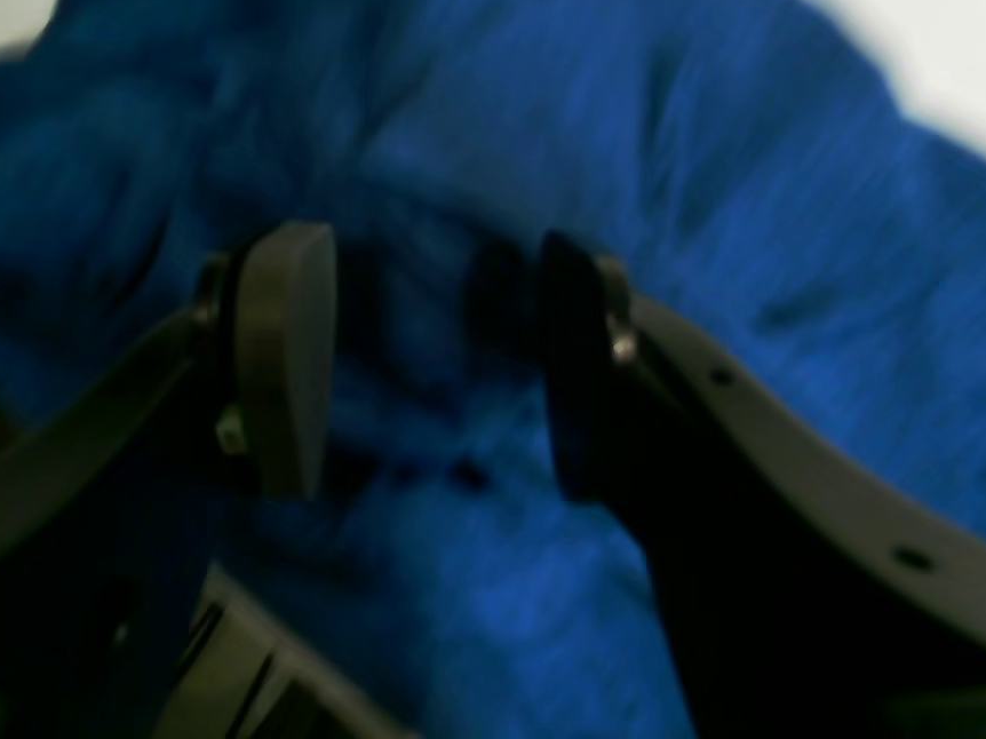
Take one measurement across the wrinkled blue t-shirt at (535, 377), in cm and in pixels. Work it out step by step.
Actual size ≈ 22.1 cm
Opposite edges: (323, 650), (819, 15)
Size in the image = √((819 − 323)² + (650 − 15)²) = 806 px
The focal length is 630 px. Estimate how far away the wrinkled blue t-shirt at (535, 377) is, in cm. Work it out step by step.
Distance from the camera = focal length × actual size / size in the image = 630 × 22.1 / 806 = 17.3 cm
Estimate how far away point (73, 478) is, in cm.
6.3
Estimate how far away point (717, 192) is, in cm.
16.3
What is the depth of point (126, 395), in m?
0.08
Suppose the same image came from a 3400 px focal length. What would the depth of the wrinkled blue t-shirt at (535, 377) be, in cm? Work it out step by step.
Distance from the camera = focal length × actual size / size in the image = 3400 × 22.1 / 806 = 93.2 cm
